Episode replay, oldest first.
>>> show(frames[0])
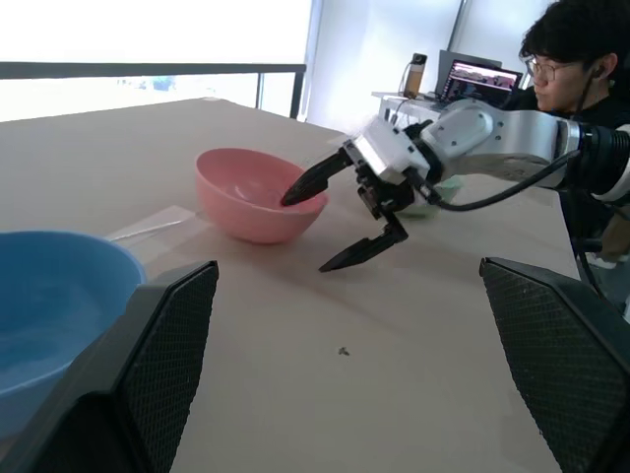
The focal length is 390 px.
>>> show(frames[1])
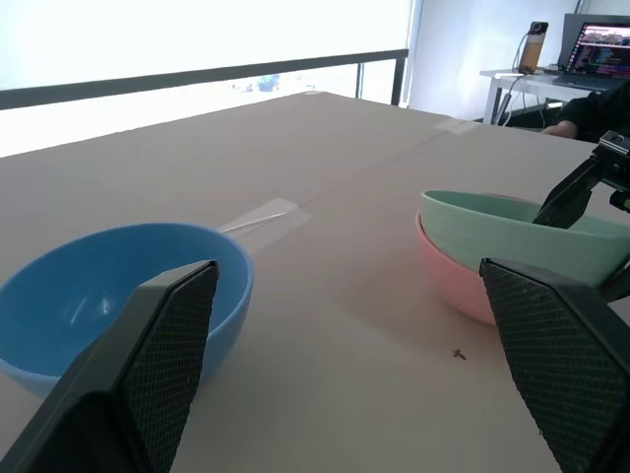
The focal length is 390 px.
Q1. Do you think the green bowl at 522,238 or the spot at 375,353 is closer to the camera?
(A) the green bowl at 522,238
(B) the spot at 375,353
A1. (A) the green bowl at 522,238

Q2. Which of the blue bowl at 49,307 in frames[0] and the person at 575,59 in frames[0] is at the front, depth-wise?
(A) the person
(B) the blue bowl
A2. (B) the blue bowl

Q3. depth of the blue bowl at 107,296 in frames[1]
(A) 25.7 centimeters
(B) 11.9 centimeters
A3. (A) 25.7 centimeters

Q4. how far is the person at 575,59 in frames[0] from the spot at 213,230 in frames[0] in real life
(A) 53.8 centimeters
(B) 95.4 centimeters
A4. (B) 95.4 centimeters

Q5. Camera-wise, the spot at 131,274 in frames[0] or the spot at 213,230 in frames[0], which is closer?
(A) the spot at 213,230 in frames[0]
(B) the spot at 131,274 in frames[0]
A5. (B) the spot at 131,274 in frames[0]

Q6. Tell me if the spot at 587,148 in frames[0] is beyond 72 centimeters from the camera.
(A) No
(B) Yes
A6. (A) No

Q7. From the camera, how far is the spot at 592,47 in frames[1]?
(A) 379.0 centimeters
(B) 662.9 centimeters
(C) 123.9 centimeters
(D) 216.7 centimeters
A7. (C) 123.9 centimeters

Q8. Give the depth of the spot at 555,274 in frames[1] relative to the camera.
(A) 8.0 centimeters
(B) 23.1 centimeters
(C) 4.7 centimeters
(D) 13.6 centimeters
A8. (A) 8.0 centimeters

